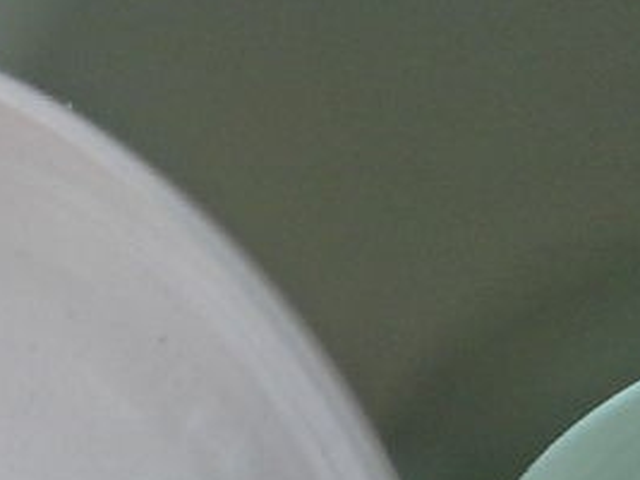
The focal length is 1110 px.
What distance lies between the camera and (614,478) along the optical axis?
26.0 cm

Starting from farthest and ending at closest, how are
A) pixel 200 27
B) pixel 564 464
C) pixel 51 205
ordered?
1. pixel 200 27
2. pixel 564 464
3. pixel 51 205

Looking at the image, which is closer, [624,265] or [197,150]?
[624,265]

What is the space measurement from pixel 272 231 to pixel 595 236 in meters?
0.08

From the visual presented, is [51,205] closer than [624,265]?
Yes

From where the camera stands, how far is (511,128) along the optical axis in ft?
0.87

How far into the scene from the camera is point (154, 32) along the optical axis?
0.942 ft

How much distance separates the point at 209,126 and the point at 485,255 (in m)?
0.08

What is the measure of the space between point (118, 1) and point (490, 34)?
0.308 ft

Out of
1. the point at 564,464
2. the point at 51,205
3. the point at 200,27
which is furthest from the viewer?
the point at 200,27

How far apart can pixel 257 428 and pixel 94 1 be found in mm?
170

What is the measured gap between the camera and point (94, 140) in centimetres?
14.3

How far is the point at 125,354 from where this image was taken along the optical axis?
161 millimetres

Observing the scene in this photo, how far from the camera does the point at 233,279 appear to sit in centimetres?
13.5

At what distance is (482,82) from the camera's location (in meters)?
0.27

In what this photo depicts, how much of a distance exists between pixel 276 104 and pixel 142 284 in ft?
0.44

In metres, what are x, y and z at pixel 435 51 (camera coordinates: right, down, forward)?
(0.027, -0.044, 0.267)

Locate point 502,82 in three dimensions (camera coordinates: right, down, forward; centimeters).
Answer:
(4.3, -3.6, 26.4)

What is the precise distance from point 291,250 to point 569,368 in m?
0.08

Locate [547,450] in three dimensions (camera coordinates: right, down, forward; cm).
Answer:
(5.8, 5.4, 28.0)

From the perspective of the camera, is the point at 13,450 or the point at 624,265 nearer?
the point at 13,450

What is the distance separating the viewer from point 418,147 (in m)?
0.27

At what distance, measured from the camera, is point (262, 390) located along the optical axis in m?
0.14
